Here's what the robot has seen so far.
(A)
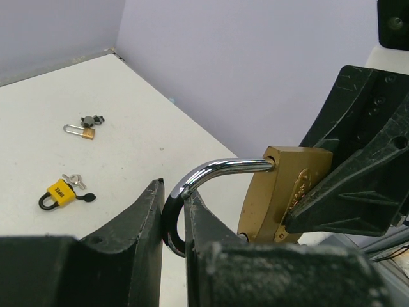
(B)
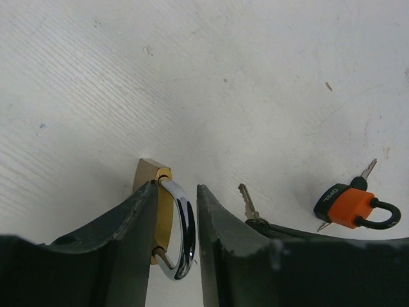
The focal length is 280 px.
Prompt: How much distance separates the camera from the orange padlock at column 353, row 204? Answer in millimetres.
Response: approx. 283 millimetres

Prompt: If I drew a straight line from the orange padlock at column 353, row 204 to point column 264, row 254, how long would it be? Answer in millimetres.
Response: approx. 288 millimetres

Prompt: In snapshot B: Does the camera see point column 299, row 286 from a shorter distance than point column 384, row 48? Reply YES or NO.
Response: YES

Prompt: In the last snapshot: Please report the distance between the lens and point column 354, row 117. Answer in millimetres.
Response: approx. 321 millimetres

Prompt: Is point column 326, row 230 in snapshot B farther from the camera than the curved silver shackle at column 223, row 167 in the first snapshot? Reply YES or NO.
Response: YES

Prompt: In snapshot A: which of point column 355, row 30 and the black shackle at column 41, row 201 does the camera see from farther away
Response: point column 355, row 30

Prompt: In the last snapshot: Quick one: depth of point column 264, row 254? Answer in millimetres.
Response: approx. 34 millimetres

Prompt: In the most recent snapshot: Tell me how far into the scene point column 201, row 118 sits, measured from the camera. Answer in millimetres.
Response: approx. 241 millimetres

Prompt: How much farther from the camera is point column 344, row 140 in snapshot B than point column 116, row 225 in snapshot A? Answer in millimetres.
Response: 232 millimetres

